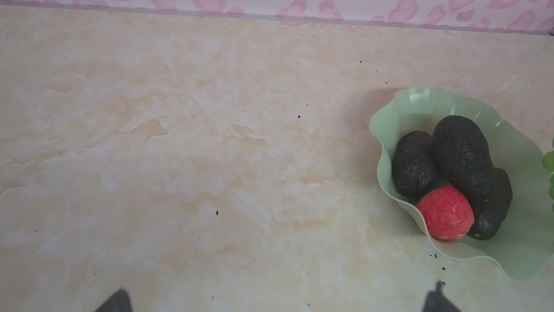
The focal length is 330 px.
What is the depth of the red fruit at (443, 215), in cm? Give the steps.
Real size ≈ 4.9 cm
Edge pixels: (426, 224), (469, 204)
Size in pixels = sqrt((469 - 426)^2 + (224 - 204)^2) = 47 px
Depth = focal length * real size / size in pixels = 330 * 4.9 / 47 = 34.4 cm
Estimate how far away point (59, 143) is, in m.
0.37
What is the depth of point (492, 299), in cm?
35.3
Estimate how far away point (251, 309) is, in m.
0.31
